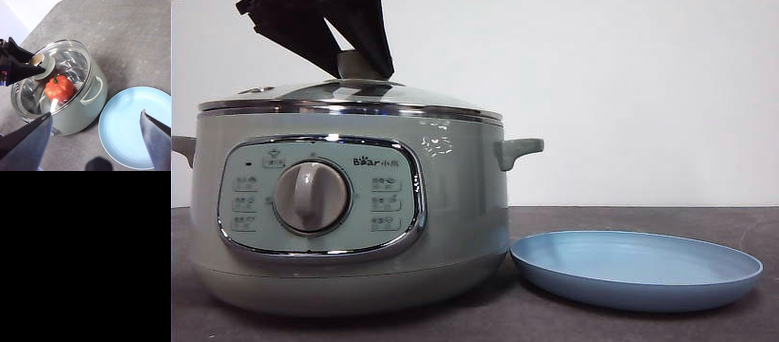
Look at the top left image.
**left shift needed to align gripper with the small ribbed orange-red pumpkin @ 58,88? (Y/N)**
Y

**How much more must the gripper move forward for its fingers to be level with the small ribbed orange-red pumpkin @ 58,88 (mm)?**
281 millimetres

